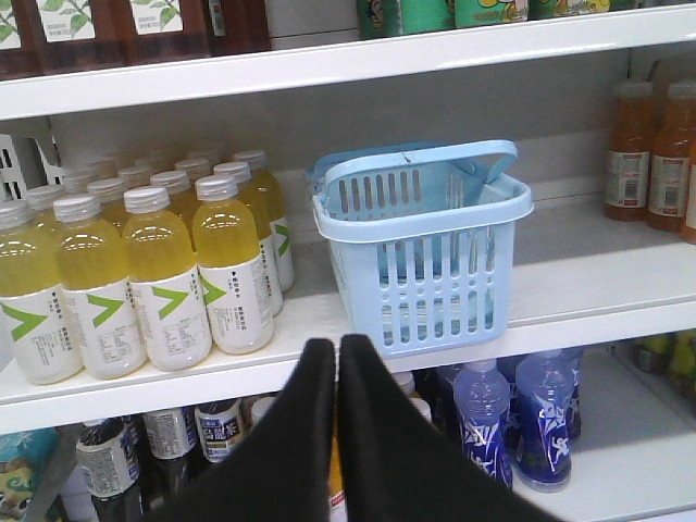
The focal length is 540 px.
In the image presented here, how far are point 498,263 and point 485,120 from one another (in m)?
0.416

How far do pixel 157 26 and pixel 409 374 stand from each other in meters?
0.496

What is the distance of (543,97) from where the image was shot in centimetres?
84.4

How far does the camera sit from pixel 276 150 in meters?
0.837

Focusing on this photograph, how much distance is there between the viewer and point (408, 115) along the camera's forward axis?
0.838 meters

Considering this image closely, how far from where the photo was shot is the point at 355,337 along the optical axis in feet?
0.368

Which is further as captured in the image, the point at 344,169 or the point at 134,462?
the point at 134,462

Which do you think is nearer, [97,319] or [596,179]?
[97,319]

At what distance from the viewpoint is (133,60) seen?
19.47 inches

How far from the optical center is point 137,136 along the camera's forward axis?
0.811 metres

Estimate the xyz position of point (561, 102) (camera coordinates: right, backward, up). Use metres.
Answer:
(0.357, -0.850, 0.215)

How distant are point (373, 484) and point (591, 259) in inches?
27.92

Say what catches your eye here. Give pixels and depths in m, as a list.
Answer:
- basket [424, 233]: 0.458 m

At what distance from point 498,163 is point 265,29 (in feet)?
1.264

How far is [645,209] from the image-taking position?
2.578 ft

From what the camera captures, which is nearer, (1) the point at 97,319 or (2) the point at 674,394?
(1) the point at 97,319

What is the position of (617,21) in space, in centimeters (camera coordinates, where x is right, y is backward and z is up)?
(24.3, -46.5, 18.8)

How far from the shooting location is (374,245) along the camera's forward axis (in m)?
0.469
